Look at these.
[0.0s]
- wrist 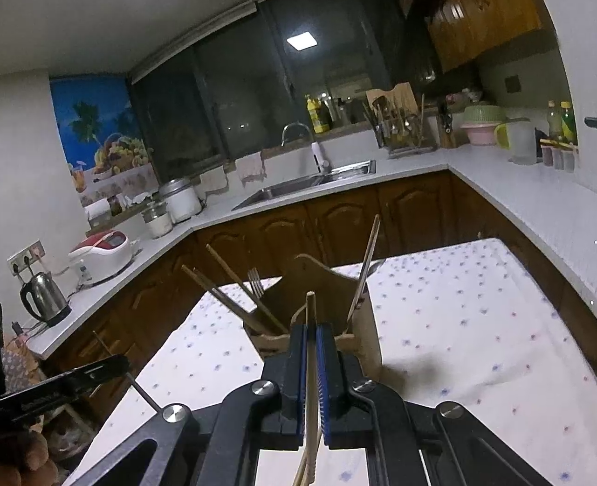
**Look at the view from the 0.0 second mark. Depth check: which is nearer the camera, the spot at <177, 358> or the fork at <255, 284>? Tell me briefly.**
Going with the fork at <255, 284>.

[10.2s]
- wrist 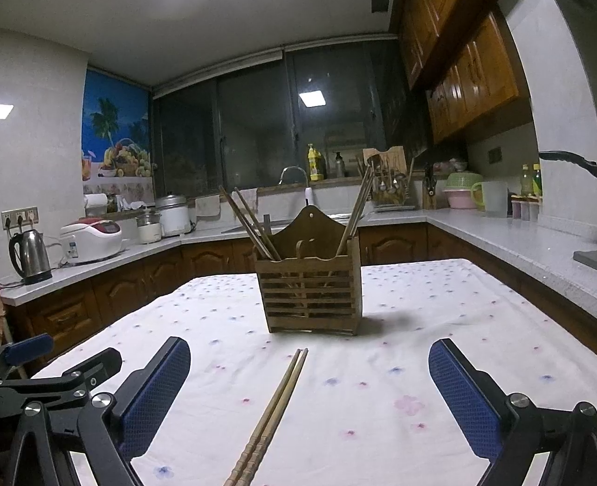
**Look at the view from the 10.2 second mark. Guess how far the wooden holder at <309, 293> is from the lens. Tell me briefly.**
It's roughly 40.5 centimeters from the lens.

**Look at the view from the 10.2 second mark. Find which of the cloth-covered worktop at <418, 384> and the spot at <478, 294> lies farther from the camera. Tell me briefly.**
The spot at <478, 294> is farther.

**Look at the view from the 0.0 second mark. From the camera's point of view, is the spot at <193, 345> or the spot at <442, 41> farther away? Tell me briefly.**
The spot at <442, 41>.

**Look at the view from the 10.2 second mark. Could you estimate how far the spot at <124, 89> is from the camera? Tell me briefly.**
Maybe 192.1 centimeters.

